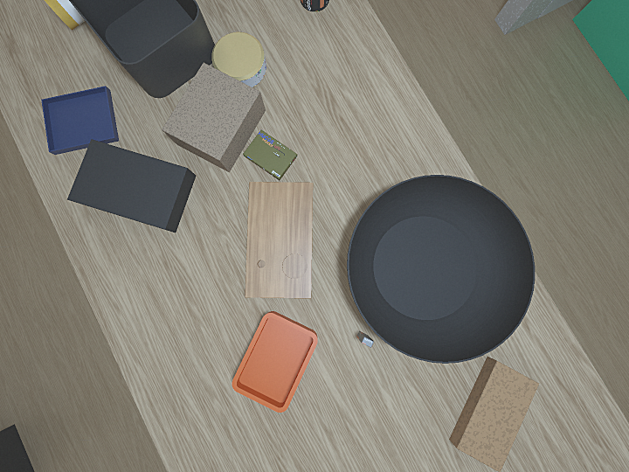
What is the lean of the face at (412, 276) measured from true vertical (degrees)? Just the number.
90
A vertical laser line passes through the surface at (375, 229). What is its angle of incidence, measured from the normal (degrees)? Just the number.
37
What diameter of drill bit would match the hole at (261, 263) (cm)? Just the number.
1.2
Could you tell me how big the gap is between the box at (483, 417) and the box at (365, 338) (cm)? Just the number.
17.6
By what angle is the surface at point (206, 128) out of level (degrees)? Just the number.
0
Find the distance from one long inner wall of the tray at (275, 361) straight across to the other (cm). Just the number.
7.6
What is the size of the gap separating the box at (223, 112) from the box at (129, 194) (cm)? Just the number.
3.0
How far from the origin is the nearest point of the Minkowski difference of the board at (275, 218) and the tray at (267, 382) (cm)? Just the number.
2.1
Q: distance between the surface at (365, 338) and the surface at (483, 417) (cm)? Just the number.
20.7
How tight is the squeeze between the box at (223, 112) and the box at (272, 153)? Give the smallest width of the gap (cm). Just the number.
0.7
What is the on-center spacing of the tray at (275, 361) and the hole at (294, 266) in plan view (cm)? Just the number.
14.3
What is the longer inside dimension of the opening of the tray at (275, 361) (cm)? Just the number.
11.0
